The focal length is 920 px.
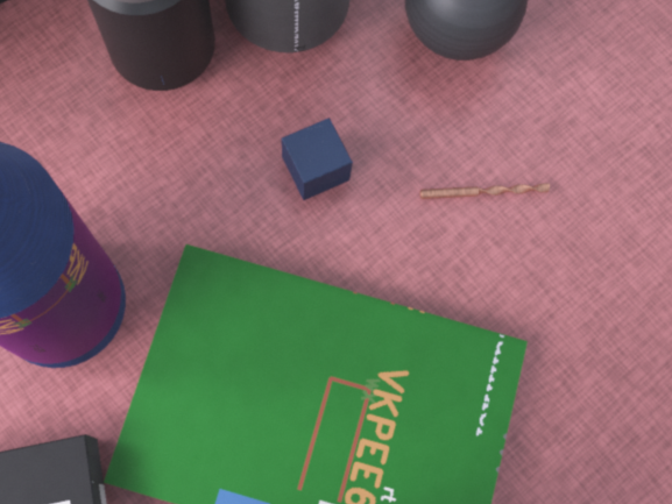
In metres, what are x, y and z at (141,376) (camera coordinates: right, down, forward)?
(-0.097, 0.062, 0.458)

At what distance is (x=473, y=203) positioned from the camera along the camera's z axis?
50.5cm

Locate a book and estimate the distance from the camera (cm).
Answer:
(315,404), 45.8 cm

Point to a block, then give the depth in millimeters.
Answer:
(316, 158), 478 millimeters

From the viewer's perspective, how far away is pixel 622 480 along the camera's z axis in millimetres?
467

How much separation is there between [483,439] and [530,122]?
181 mm

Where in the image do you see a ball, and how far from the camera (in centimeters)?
(466, 8), 47.2 centimeters

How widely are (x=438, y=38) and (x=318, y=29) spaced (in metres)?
0.066

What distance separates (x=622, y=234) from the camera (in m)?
0.504

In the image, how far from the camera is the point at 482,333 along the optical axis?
0.472 metres

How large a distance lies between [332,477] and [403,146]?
0.185 metres

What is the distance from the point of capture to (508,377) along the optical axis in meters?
0.466

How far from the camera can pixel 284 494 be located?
1.462 ft

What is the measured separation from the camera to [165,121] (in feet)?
1.674

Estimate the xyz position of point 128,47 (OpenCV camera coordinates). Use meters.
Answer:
(-0.105, -0.104, 0.463)

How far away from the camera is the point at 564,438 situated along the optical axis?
1.547 feet

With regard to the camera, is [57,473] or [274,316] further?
[274,316]

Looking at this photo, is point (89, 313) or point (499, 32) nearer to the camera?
point (89, 313)

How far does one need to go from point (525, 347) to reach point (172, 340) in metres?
0.180

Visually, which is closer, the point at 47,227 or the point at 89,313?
the point at 47,227
